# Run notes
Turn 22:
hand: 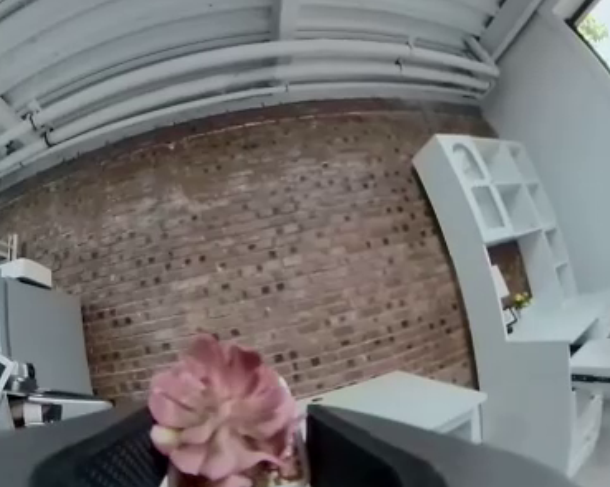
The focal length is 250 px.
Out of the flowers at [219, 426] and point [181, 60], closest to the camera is the flowers at [219, 426].
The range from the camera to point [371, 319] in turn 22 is 1305 millimeters.
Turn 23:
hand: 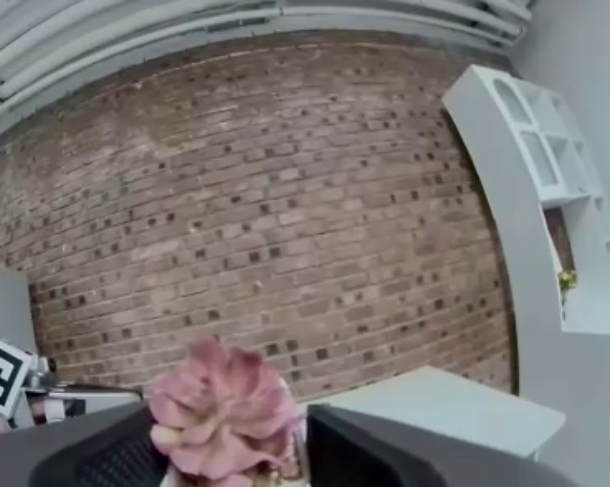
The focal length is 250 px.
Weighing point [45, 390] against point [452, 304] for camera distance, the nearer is point [45, 390].
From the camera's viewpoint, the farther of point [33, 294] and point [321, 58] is point [321, 58].
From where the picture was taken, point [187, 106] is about 1018 millimeters away.
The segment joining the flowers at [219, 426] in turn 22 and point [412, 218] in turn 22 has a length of 1670 millimeters.
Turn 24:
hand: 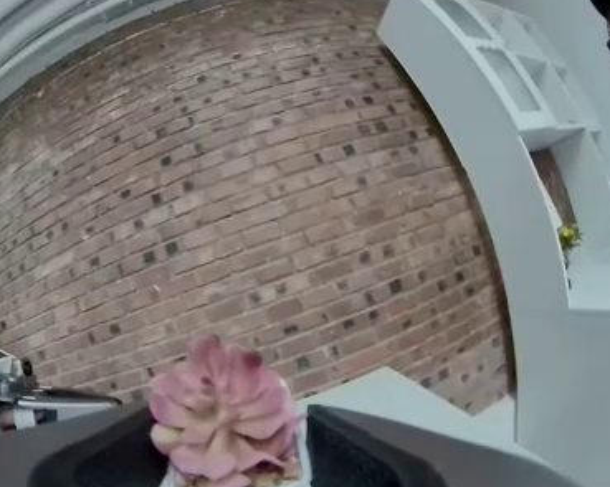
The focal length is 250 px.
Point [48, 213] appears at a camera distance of 620 millimeters.
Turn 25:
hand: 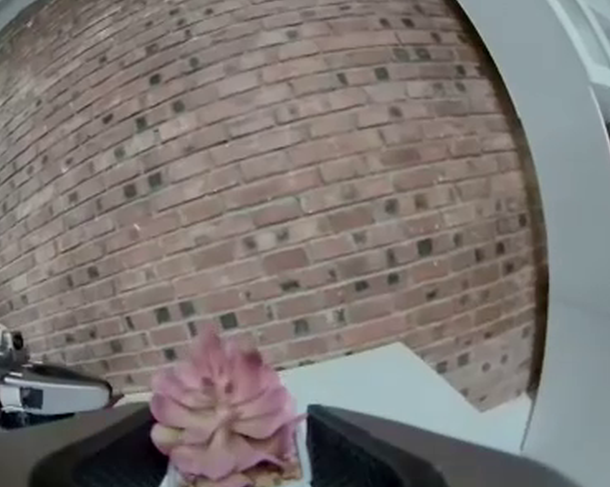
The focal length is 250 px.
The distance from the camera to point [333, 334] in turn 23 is 905 millimeters.
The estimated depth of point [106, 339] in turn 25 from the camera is 548 millimeters.
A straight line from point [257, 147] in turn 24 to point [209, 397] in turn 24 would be 827 millimeters long.
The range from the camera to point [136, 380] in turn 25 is 560 millimeters.
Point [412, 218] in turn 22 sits 1568 millimeters from the camera.
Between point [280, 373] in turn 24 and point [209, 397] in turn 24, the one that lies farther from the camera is point [280, 373] in turn 24.
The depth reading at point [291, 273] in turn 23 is 926 millimeters.
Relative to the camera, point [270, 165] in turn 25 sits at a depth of 602 millimeters.
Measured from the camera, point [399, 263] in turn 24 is 819 millimeters away.
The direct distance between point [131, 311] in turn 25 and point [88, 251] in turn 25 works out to 222 millimeters.
